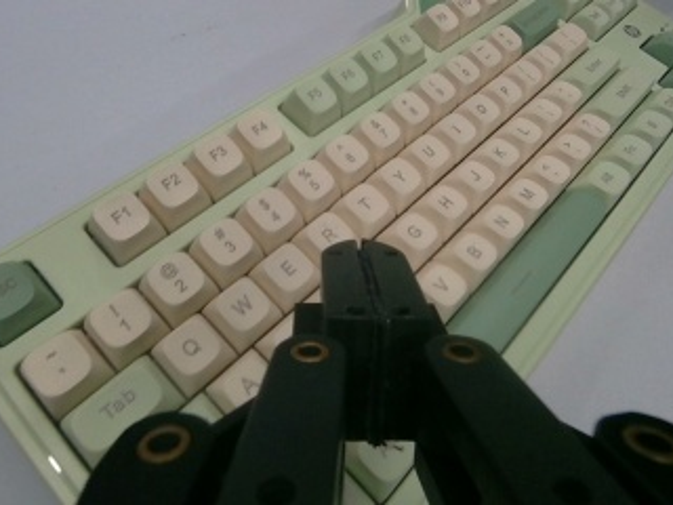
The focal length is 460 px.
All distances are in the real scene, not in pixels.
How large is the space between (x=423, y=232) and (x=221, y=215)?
70mm

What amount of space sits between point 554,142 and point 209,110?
0.512 ft

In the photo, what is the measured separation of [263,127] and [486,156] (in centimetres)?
8.9

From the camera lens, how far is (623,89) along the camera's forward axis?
8.73 inches

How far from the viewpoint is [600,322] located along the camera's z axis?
7.36 inches

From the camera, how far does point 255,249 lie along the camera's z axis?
146 millimetres

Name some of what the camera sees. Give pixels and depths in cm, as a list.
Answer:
- letter keys [287, 268]: 14.5 cm

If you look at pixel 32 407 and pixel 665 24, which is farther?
pixel 665 24

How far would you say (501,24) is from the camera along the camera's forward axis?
22.8 cm

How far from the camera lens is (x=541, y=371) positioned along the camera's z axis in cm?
17.3

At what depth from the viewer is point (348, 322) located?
77 millimetres

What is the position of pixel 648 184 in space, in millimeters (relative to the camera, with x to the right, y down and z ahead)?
(133, -29, 201)

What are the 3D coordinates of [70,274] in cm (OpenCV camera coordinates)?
(-8.1, 0.7, 13.4)

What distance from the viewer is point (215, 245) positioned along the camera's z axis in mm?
141

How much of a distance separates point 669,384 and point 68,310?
21.2 cm

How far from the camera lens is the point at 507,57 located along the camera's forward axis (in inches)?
8.61

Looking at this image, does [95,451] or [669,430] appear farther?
[95,451]

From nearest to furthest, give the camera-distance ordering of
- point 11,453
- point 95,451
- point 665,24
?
point 95,451, point 11,453, point 665,24
